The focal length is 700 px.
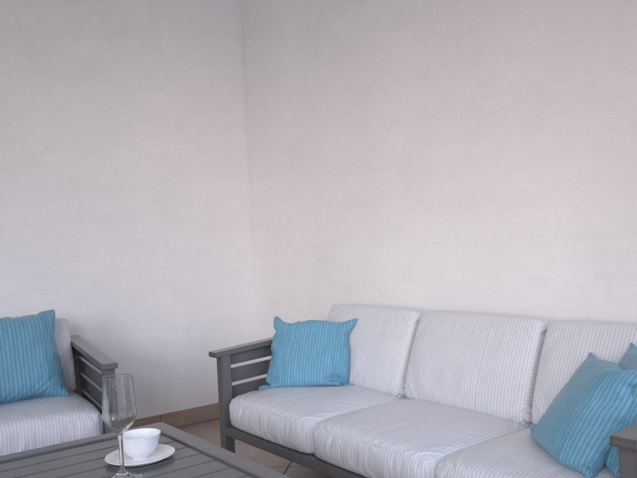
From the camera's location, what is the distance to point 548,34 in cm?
273

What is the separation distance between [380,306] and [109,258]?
169cm

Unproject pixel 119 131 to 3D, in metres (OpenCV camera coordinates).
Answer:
(-1.17, -0.63, 4.15)

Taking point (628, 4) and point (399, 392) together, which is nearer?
point (628, 4)

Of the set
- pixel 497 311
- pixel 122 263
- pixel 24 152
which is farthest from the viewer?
pixel 122 263

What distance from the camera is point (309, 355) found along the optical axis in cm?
331

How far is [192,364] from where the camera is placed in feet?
14.4

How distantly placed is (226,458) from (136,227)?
2.39 metres

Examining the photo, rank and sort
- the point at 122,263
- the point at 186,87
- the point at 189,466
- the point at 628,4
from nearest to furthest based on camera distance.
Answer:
the point at 189,466, the point at 628,4, the point at 122,263, the point at 186,87

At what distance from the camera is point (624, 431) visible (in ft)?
5.49

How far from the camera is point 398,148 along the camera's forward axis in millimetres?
3462

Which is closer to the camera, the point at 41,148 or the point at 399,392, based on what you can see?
the point at 399,392

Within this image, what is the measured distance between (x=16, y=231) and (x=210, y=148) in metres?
1.27

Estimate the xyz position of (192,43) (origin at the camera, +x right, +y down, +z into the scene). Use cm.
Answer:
(-79, -123, 444)

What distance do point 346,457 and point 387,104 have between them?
1779 mm

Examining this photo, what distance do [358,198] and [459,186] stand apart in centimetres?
72

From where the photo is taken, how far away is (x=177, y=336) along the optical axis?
4323 millimetres

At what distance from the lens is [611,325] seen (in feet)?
7.72

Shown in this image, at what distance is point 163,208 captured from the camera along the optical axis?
430 cm

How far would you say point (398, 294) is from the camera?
11.5ft

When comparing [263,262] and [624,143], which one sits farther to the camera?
[263,262]

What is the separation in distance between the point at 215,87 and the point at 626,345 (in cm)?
311

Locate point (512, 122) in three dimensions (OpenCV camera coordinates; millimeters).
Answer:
(809, -483, 2887)
